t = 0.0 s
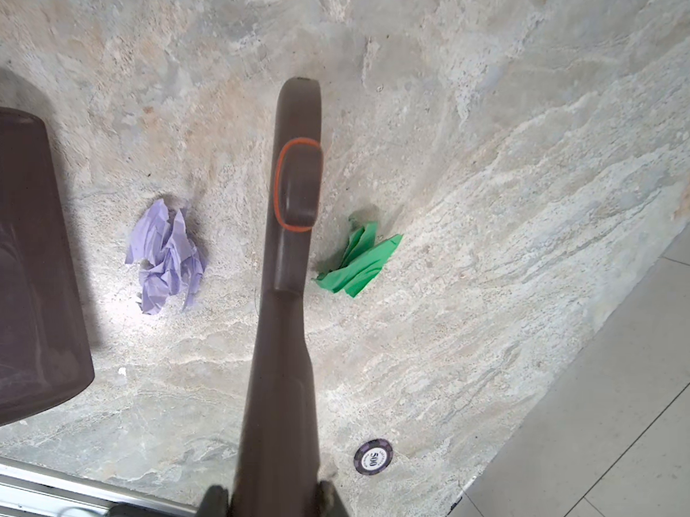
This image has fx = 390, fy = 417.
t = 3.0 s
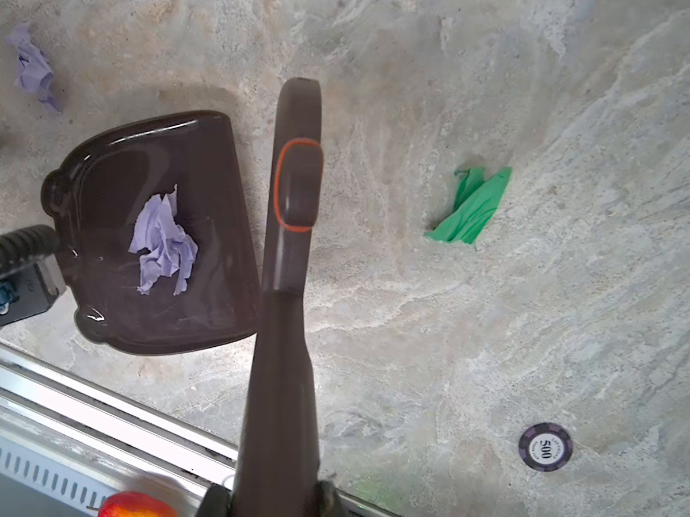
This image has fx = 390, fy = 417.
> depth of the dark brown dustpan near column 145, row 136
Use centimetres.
28.9
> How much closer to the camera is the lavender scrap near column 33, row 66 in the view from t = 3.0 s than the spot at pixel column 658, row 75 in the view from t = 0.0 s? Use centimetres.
7.7
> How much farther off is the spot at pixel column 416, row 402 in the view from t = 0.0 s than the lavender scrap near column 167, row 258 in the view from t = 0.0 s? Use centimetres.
13.2
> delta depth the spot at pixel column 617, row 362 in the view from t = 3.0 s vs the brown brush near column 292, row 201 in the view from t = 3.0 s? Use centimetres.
22.5
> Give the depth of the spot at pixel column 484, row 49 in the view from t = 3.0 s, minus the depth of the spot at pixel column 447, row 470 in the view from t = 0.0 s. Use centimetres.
-10.1
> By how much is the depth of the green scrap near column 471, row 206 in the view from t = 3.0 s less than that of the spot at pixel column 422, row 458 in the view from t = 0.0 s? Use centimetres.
9.2
